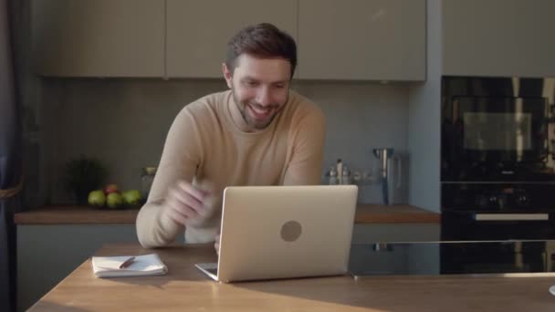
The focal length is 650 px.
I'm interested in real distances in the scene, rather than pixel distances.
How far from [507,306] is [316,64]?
210 cm

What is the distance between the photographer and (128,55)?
3.13m

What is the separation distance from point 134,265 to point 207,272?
0.18 meters

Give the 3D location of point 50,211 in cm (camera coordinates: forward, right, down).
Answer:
(305, -106, 26)

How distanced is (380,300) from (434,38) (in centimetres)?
214

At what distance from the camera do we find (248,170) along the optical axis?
2.09 meters

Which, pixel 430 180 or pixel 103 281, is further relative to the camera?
pixel 430 180

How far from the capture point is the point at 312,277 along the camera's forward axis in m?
1.50

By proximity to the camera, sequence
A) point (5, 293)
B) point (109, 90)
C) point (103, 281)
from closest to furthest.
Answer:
point (103, 281), point (5, 293), point (109, 90)

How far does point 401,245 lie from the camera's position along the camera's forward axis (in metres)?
1.94

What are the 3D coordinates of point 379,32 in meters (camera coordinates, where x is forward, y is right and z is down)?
(3.24, 0.50, -0.61)

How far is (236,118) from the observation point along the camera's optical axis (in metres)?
2.04

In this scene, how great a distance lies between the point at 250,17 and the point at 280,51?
1.45 meters

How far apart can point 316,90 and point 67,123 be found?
1352 mm

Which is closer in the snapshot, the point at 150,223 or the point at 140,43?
the point at 150,223

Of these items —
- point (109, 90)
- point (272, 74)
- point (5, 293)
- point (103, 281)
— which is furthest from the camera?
point (109, 90)

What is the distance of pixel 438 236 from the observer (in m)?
3.09

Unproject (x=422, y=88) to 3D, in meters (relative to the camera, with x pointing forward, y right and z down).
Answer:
(3.40, 0.75, -0.35)

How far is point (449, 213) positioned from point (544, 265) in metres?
1.46

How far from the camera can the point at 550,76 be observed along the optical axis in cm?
319

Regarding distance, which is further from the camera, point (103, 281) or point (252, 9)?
point (252, 9)

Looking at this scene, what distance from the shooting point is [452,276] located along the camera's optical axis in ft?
4.97

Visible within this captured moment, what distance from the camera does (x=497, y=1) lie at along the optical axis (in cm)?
313
